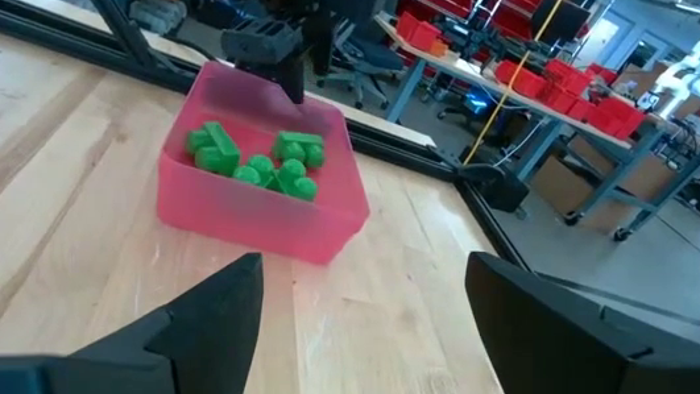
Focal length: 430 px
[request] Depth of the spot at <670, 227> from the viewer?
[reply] 421 cm
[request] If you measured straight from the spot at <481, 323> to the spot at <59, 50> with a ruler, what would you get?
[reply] 59 cm
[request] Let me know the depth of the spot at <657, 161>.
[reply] 325 cm
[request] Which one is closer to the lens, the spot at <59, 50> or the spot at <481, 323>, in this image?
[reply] the spot at <481, 323>
